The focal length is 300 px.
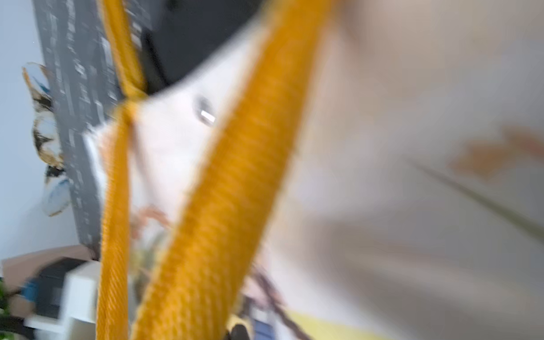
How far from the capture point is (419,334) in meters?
0.093

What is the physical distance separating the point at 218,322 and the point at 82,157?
43.8cm

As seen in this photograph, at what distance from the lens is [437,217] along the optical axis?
0.082 meters

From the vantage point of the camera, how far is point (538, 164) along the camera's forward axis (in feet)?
0.241

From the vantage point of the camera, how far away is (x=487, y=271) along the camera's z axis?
0.079 meters

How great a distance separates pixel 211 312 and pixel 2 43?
717 millimetres

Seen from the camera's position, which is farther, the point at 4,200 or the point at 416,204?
the point at 4,200

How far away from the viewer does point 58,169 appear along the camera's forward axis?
58.3 centimetres

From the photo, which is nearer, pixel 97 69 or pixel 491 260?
pixel 491 260

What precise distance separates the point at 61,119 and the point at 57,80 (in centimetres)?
6.5

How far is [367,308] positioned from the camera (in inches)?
4.02

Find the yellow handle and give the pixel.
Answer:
(226, 198)

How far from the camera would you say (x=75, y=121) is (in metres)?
0.397

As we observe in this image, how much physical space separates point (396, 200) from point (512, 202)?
24 mm

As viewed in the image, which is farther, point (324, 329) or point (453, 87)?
point (324, 329)

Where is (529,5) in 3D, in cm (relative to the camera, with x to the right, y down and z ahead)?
(4.7, -2.9, 6.3)

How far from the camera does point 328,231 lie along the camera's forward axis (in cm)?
10.6

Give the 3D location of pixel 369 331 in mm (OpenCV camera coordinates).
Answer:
(31, 50, 104)
